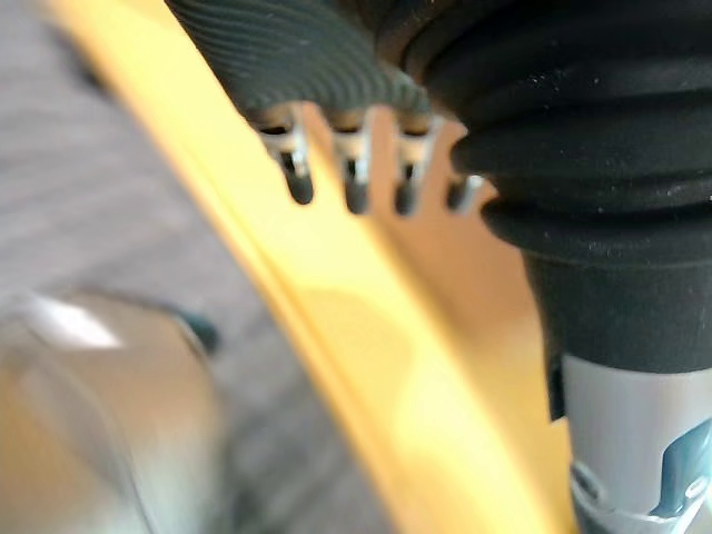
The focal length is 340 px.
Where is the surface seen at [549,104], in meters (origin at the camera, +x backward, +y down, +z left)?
(-0.051, -0.026, -0.028)

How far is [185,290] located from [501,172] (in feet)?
1.81

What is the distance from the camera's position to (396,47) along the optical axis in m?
0.06

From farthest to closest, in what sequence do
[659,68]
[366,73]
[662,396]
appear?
[366,73] → [662,396] → [659,68]

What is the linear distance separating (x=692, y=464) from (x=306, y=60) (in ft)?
0.39

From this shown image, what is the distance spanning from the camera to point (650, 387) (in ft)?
0.20

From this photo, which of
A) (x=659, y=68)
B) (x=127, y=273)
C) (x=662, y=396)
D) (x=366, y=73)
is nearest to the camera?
(x=659, y=68)

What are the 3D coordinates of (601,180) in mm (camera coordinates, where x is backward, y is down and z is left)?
(-50, -14, -35)

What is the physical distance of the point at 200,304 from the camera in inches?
20.39

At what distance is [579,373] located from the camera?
70mm

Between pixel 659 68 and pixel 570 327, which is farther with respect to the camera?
pixel 570 327

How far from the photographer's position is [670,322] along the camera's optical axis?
5.6 cm

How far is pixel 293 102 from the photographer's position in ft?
0.33

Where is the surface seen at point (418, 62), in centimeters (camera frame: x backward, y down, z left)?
(-6.4, -4.1, -1.0)

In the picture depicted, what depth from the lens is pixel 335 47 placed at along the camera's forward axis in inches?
2.99

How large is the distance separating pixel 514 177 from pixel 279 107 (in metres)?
0.08

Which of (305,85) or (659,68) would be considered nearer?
(659,68)

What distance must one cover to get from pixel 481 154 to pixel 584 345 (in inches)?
1.68

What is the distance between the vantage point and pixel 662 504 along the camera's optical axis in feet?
0.23

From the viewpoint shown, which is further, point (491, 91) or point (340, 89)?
point (340, 89)

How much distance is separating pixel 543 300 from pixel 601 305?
0.037 ft

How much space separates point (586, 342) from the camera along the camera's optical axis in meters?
0.07

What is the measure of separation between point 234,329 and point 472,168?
0.52 meters
